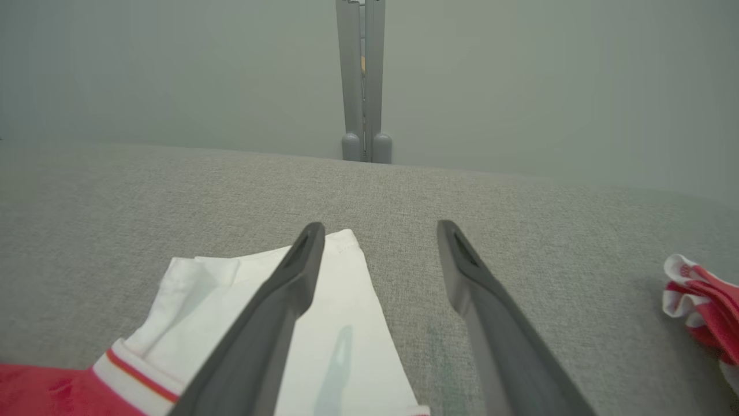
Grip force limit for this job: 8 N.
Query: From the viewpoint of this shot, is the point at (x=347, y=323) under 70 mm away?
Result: no
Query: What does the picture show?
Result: Two dark gripper fingers reach over a grey surface with a white and red cloth at the left, a bunched red and white cloth at the right, and grey metal posts behind.
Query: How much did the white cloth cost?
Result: Can't tell from the photo.
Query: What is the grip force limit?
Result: The grip force limit is 8 N.
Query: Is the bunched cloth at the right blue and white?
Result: No, it's red and white.
